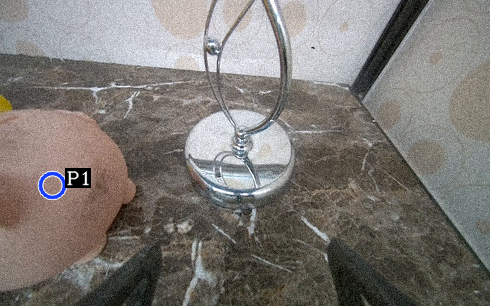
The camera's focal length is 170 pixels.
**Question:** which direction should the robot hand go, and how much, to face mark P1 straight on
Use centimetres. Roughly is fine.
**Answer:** Move the gripper 11cm left and 3cm up.

